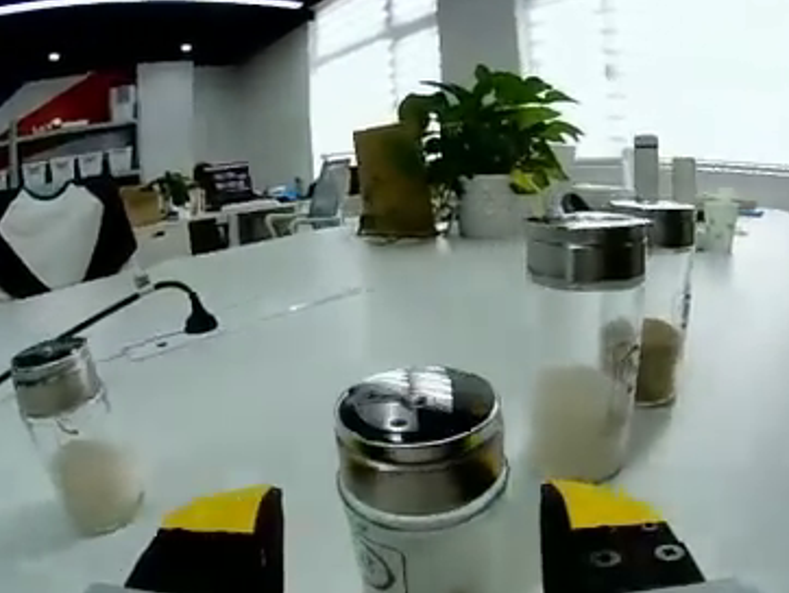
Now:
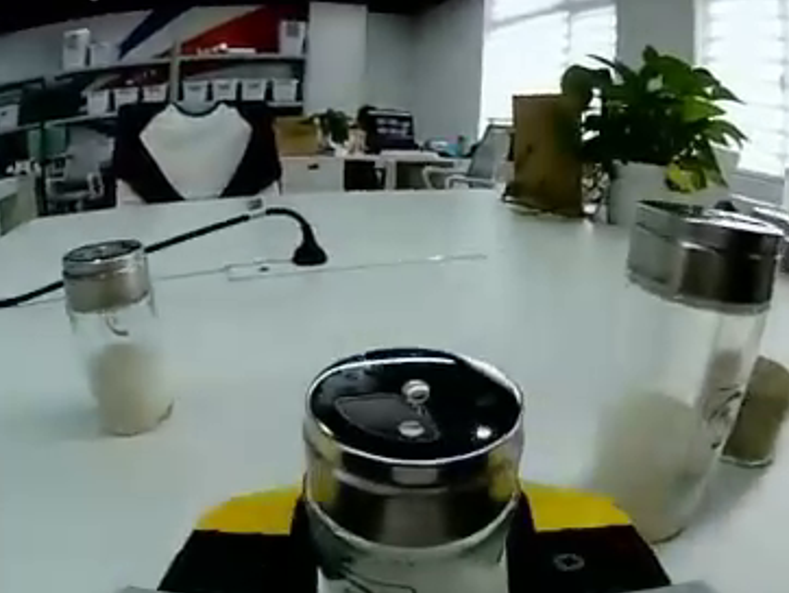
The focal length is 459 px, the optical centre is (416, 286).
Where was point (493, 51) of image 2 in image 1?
[319, 88]
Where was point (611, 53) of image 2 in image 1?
[438, 73]
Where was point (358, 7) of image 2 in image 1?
[185, 63]
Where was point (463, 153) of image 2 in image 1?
[302, 195]
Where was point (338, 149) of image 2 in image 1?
[181, 212]
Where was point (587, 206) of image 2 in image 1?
[439, 224]
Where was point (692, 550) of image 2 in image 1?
[634, 481]
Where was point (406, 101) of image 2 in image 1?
[238, 152]
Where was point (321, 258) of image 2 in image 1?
[212, 323]
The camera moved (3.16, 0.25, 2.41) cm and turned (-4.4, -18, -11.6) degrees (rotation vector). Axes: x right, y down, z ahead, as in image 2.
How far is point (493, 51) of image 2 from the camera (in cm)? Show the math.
Match in image 1: (319, 88)
Lens distortion: too large to triangulate
Depth by eye ≈ 390.7 cm
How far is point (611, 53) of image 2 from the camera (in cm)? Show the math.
Match in image 1: (438, 73)
Lens distortion: too large to triangulate
Depth by eye ≈ 265.6 cm
